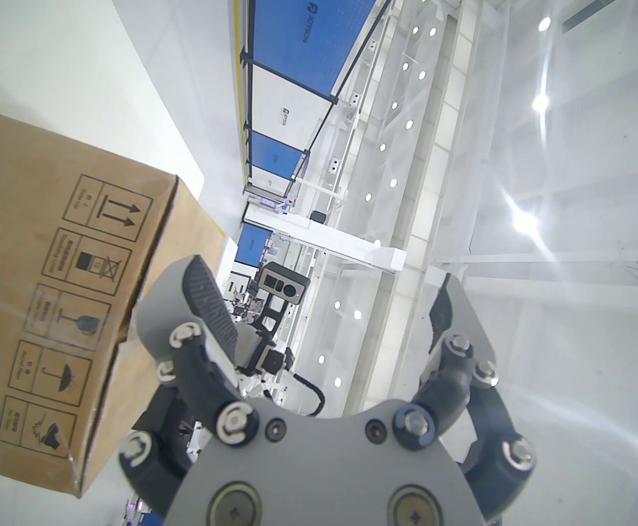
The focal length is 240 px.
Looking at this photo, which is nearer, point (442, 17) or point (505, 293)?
point (505, 293)

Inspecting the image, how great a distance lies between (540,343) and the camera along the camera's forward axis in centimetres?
321.8

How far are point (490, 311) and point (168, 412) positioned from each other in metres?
4.909

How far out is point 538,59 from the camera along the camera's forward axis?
3.892 meters

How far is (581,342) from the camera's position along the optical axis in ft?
9.085

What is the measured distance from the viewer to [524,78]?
13.595 feet

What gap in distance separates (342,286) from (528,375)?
4656mm

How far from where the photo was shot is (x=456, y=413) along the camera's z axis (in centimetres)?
6.1

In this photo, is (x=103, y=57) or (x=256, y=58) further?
(x=256, y=58)

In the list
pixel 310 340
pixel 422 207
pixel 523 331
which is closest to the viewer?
pixel 523 331

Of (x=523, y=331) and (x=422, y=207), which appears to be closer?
(x=523, y=331)

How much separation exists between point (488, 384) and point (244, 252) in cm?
670.2

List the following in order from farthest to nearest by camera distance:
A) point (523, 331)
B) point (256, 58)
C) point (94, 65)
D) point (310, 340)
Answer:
1. point (310, 340)
2. point (523, 331)
3. point (256, 58)
4. point (94, 65)

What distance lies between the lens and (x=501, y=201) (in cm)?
421.4

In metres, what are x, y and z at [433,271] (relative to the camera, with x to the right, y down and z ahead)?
(2.378, 0.187, 5.235)

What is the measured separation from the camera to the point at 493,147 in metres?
4.576

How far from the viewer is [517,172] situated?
4042 millimetres

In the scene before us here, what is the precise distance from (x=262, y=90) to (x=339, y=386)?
6310mm

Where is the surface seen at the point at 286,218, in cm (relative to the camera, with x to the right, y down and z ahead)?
(-95.6, -110.3, 597.7)

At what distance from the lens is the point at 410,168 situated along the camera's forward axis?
581.5cm

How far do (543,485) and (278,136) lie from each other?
608.7 cm

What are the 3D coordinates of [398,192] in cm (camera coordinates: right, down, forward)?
(180.8, -175.0, 587.8)

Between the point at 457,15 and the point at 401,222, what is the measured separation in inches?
223.08
